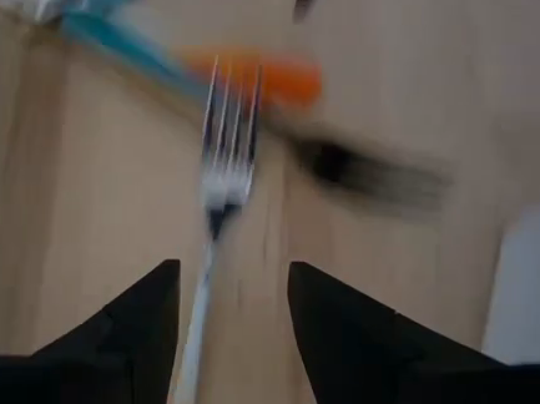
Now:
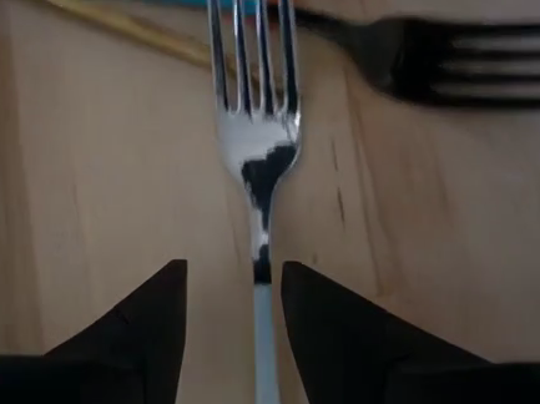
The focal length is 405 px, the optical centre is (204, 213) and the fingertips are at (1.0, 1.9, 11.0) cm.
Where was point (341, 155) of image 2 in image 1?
[271, 214]
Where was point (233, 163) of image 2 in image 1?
[203, 201]
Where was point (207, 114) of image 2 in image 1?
[192, 170]
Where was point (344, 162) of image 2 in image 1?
[273, 220]
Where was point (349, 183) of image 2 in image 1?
[273, 236]
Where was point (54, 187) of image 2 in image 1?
[73, 201]
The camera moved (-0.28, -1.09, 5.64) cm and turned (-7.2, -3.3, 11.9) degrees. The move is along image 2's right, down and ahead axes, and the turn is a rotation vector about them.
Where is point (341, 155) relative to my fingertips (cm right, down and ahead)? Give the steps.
In image 1: (271, 214)
Lens distortion: small
With the camera's turn undone = (271, 214) rotated by (7.2, 3.3, -11.9) degrees = (289, 146)
Shift in x = 289 - 341 = -52 px
Pixels from centre = 289 - 204 = 85 px
Depth = (focal length * move right - pixels from centre * move ahead) / shift = (405 * (-0.28) - 85 * 5.64) / (-52) = (-113.4 - 479.4) / (-52) = -592.8 / (-52) = 11.4 cm
Right of the camera = (x - centre x) * depth / focal length = (341 - 204) * 11.4 / 405 = 3.9 cm
Down from the camera = (y - centre y) * depth / focal length = (155 - 213) * 11.4 / 405 = -1.6 cm
Offset = (right, down, depth) - fingertips = (3.9, -1.6, 11.4) - (1.0, 1.9, 11.0) = (2.9, -3.5, 0.4) cm
Between the fingers? no
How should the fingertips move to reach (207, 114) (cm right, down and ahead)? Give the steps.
In image 1: (192, 170)
Lens distortion: small
With the camera's turn undone = (192, 170) rotated by (7.2, 3.3, -11.9) degrees = (201, 119)
Shift in x = 201 - 207 = -6 px, too small to triangulate
Estimated depth: about 12.9 cm
Right of the camera = (x - centre x) * depth / focal length = (207 - 204) * 12.9 / 405 = 0.1 cm
Down from the camera = (y - centre y) * depth / focal length = (114 - 213) * 12.9 / 405 = -3.2 cm
Offset = (right, down, depth) - fingertips = (0.1, -3.2, 12.9) - (1.0, 1.9, 11.0) = (-0.9, -5.1, 1.9) cm
Between the fingers? no
